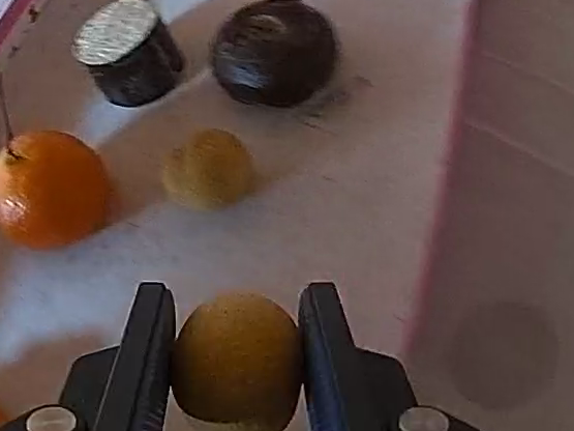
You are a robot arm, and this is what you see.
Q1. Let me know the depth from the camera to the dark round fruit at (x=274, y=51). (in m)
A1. Roughly 0.208 m.

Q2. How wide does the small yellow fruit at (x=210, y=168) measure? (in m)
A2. It's about 0.028 m across.

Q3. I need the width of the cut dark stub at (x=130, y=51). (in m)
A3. Looks like 0.033 m.

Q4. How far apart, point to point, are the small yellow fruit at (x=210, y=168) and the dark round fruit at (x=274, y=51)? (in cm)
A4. About 4.7 cm.

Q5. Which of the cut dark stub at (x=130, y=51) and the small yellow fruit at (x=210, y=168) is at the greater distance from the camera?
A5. It would be the cut dark stub.

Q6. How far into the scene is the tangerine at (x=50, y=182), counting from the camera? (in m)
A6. Around 0.193 m.

